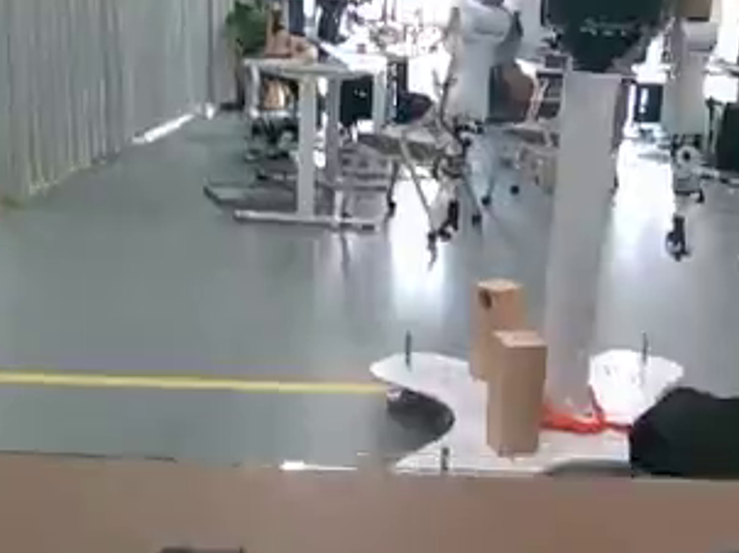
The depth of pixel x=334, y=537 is 50.4 centimeters.
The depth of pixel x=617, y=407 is 223.9 centimeters.
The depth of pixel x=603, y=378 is 242.2 centimeters.
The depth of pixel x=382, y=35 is 602.3 centimeters.
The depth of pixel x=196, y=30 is 759.8 centimeters.
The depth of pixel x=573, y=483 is 55.9 centimeters.
